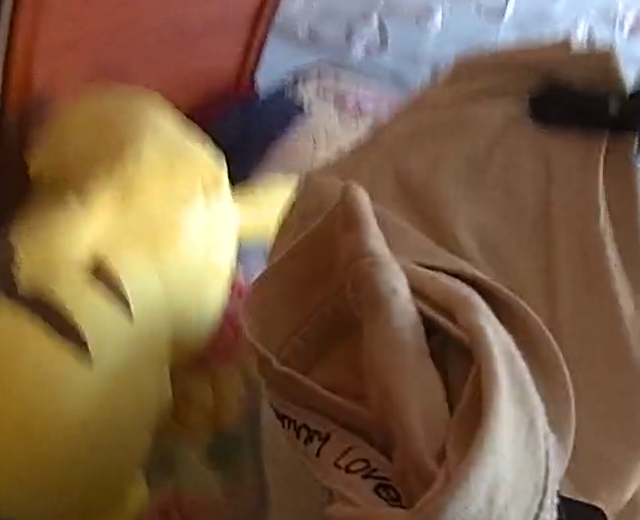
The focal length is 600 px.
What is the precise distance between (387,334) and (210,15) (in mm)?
905

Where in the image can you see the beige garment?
(487, 260)

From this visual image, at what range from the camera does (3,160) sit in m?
0.543

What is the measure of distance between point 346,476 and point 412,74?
1988mm

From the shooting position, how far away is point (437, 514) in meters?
0.066

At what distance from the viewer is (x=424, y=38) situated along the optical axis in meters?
1.873

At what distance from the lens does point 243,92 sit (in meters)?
0.954

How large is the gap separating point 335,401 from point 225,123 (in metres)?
0.796

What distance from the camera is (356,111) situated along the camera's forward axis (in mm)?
1098

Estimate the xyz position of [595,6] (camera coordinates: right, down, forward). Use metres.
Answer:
(0.821, -0.828, 1.665)

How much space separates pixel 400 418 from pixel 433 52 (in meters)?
1.967

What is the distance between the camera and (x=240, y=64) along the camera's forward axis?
1.122m

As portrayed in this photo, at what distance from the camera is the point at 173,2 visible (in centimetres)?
74.5

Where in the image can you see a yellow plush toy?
(58,339)

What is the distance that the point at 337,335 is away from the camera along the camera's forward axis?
98mm

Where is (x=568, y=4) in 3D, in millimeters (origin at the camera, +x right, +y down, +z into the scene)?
(734, -828, 1686)
